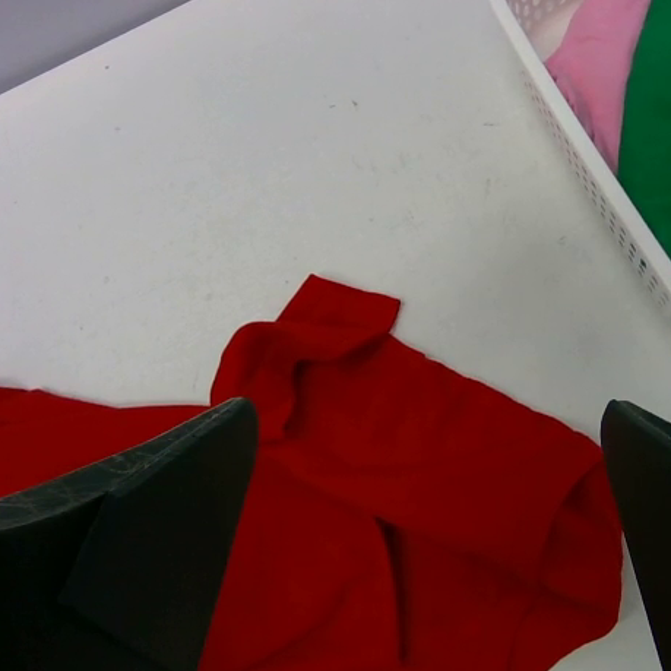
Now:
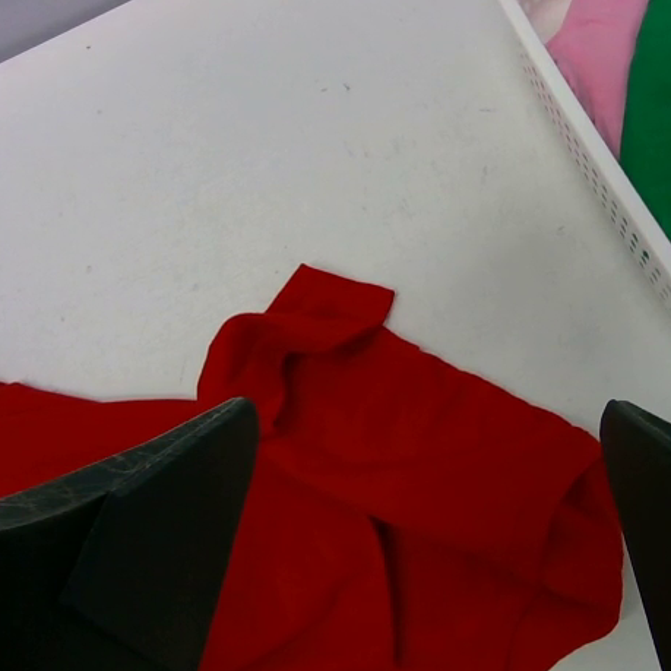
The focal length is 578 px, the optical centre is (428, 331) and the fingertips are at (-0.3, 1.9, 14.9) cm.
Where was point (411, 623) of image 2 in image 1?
[416, 623]
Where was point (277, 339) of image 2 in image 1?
[287, 347]
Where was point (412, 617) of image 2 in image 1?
[417, 617]
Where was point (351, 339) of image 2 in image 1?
[359, 347]
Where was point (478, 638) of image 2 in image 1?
[481, 637]
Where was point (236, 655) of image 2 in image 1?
[245, 654]
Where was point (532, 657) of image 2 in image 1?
[534, 656]
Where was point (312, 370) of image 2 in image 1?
[320, 377]
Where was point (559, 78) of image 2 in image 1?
[557, 93]
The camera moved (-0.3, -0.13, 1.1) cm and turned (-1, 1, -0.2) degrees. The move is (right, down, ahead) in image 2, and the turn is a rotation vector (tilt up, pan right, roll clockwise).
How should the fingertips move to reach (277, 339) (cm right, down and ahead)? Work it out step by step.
Same point in image 1: (287, 347)
Lens distortion: small
Corrected for the turn = (287, 347) rotated by (1, -1, 0.2) degrees = (276, 336)
Parallax in y = 336 − 339 = -3 px, too small to triangulate
Estimated depth ≈ 33.2 cm
Right of the camera = (x − centre x) × depth ÷ focal length = (277 − 428) × 33.2 ÷ 578 = -8.7 cm
Down from the camera = (y − centre y) × depth ÷ focal length = (339 − 331) × 33.2 ÷ 578 = 0.5 cm
Offset = (right, down, depth) − fingertips = (-8.7, 0.5, 33.2) − (-0.3, 1.9, 14.9) = (-8.4, -1.4, 18.3) cm
If I closed now, would that point be between the fingertips? no
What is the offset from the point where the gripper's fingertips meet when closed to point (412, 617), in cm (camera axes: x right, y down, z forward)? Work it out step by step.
Same point in image 1: (417, 617)
Lens distortion: small
Corrected for the turn = (417, 617) rotated by (1, -1, 0.2) degrees = (406, 605)
Parallax in y = 605 − 617 = -12 px
Pixels from centre = 605 − 331 = 274 px
Depth = (focal length × move down − pixels from centre × move ahead) ÷ parallax = (578 × (-0.13) − 274 × 1.1) ÷ (-12) = (-75.14 − 301.4) ÷ (-12) = -376.54 ÷ (-12) = 31.4 cm
Right of the camera ≈ -0.8 cm
Down from the camera ≈ 15.8 cm
Offset = (right, down, depth) − fingertips = (-0.8, 15.8, 31.4) − (-0.3, 1.9, 14.9) = (-0.5, 13.9, 16.5) cm
If I closed now, would that point be between the fingertips? no
